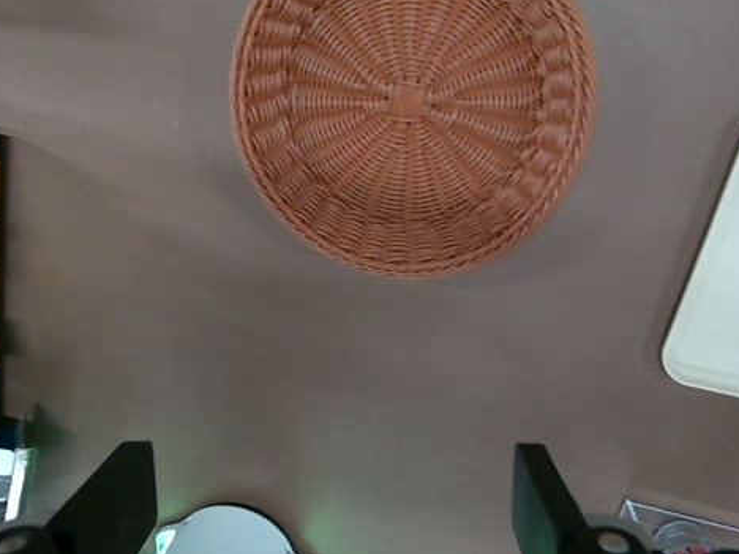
Depth to the vacant basket @ (412, 87), please. (in millimeters) No need to be exact.

I'd say 518 millimeters.

Does the spot at (67, 374) lie beyond 530 millimeters of the camera? Return a boolean.

true

what is distance of the spot at (24, 373) to the camera
(in millimeters) No need to be exact.

696 millimeters.

The spot at (465, 41) or the spot at (138, 150), farther from camera?

Probably the spot at (138, 150).

